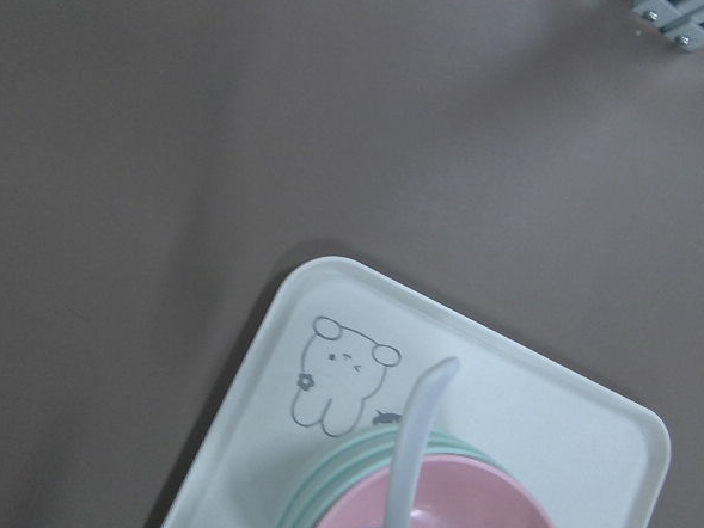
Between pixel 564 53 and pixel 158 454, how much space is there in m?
0.361

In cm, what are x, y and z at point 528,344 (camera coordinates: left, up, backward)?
(-11.7, -5.3, -36.8)

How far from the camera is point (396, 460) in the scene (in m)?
0.250

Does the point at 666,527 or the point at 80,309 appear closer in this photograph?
the point at 80,309

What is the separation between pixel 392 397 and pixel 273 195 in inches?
5.50

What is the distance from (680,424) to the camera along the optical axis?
40.9cm

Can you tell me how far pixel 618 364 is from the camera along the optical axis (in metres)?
0.392

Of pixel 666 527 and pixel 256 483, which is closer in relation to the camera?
pixel 256 483

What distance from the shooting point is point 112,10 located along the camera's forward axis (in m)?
0.294

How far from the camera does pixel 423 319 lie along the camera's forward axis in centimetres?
34.3

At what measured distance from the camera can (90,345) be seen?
28.7 centimetres

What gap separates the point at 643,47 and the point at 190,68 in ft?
1.048

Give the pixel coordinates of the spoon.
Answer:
(417, 442)

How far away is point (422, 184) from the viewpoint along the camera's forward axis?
0.347 meters

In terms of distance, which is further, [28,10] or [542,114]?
[542,114]

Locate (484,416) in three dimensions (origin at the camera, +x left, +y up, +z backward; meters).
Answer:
(-0.085, -0.097, -0.354)

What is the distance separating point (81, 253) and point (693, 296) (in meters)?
0.417

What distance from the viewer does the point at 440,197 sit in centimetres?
35.1
